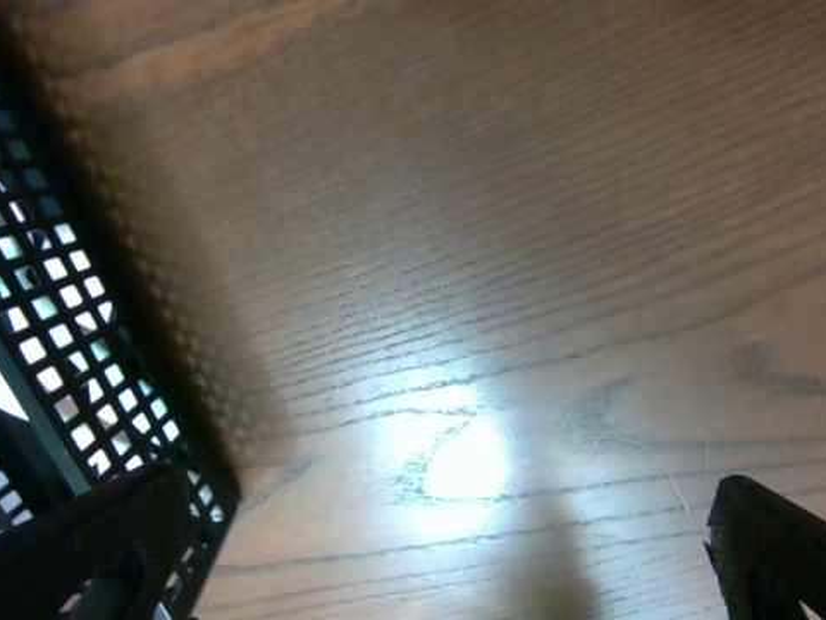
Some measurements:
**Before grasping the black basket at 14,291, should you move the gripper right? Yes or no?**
No

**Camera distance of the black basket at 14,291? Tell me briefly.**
The camera sees the black basket at 14,291 at a depth of 198mm.

